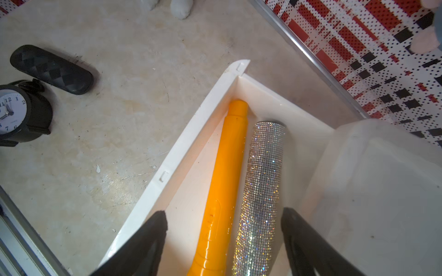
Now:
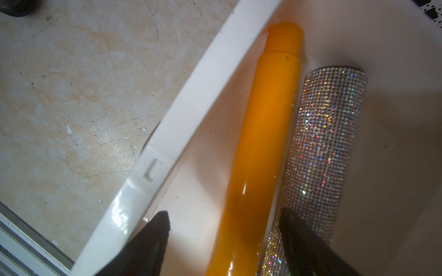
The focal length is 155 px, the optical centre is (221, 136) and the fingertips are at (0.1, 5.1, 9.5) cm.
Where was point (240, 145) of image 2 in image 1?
[215, 168]
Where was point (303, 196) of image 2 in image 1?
[254, 203]
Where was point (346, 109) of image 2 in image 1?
[274, 145]
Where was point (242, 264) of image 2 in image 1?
[215, 246]
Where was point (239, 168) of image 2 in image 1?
[213, 184]
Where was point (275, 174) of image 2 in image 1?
[236, 186]
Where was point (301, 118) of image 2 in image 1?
[252, 150]
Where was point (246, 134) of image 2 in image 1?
[217, 163]
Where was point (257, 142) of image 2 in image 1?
[223, 167]
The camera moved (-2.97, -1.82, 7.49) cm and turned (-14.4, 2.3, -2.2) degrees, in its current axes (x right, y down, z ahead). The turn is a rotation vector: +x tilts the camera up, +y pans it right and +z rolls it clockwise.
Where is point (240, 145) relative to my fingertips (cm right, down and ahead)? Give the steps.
Same point in image 1: (215, 168)
Lens distortion: small
Without the rotation = (215, 168) rotated by (14.4, -2.3, 2.2) degrees = (208, 128)
Parallax in x = 208 − 240 = -32 px
Pixels from centre = 208 − 221 = -13 px
Depth = (focal length × move right − pixels from centre × move ahead) / parallax = (155 × (-2.97) − (-13) × 7.49) / (-32) = (-460.35 − (-97.37)) / (-32) = -362.98 / (-32) = 11.3 cm
Right of the camera = (x − centre x) × depth / focal length = (240 − 221) × 11.3 / 155 = 1.4 cm
Down from the camera = (y − centre y) × depth / focal length = (145 − 136) × 11.3 / 155 = 0.7 cm
From the fingertips = (right, down, depth) − fingertips = (1.4, 0.7, 11.3) − (0.1, 5.1, 9.5) = (1.3, -4.4, 1.8) cm
If I closed now, would that point be between the fingertips? no
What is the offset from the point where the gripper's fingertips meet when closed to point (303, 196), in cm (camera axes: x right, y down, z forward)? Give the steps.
Same point in image 1: (254, 203)
Lens distortion: small
Without the rotation = (254, 203) rotated by (14.4, -2.3, 2.2) degrees = (244, 161)
Parallax in x = 244 − 303 = -59 px
Pixels from centre = 244 − 221 = 23 px
Depth = (focal length × move right − pixels from centre × move ahead) / parallax = (155 × (-2.97) − 23 × 7.49) / (-59) = (-460.35 − 172.27) / (-59) = -632.62 / (-59) = 10.7 cm
Right of the camera ≈ 5.6 cm
Down from the camera ≈ 3.9 cm
From the fingertips = (right, down, depth) − fingertips = (5.6, 3.9, 10.7) − (0.1, 5.1, 9.5) = (5.5, -1.2, 1.2) cm
If I closed now, would that point be between the fingertips? no
